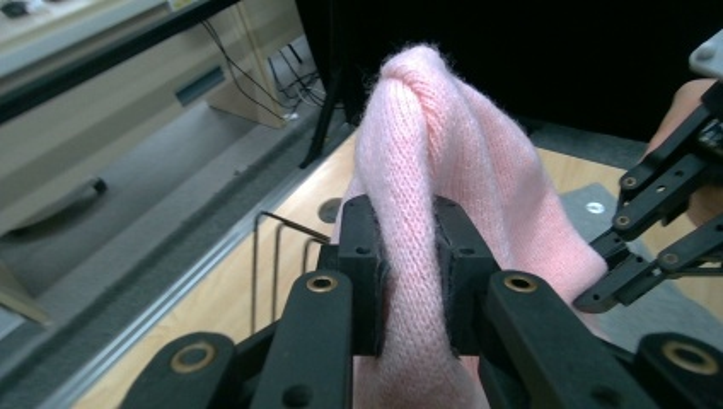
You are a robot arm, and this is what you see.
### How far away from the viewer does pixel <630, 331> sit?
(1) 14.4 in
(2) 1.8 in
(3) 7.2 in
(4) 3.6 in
(1)

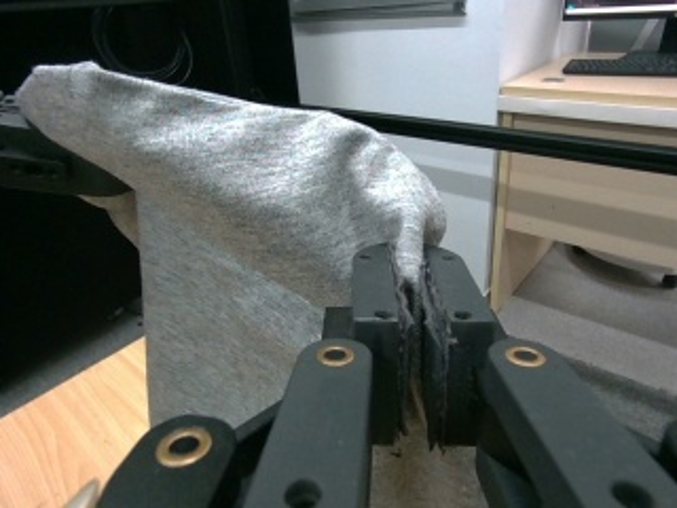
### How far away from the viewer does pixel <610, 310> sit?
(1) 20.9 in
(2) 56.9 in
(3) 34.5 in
(2)

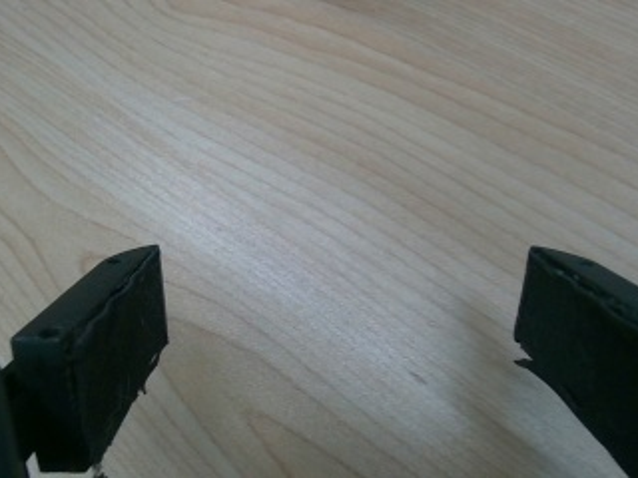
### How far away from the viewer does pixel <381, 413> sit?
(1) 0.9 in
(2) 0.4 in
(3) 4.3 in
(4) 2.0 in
(3)

